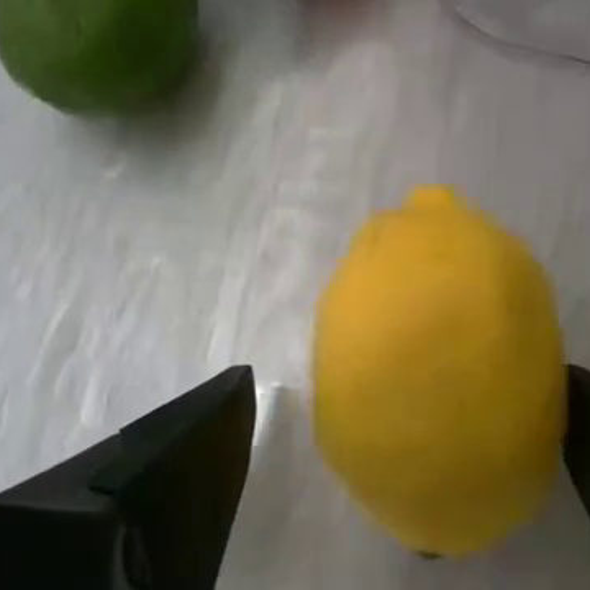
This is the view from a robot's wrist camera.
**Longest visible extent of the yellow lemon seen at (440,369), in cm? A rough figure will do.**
7

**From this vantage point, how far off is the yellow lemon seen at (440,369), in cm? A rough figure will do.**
8

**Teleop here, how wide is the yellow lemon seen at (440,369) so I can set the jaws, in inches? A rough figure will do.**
2

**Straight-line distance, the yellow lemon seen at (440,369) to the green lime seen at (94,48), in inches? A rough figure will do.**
4

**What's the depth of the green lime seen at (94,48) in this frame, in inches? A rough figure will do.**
5

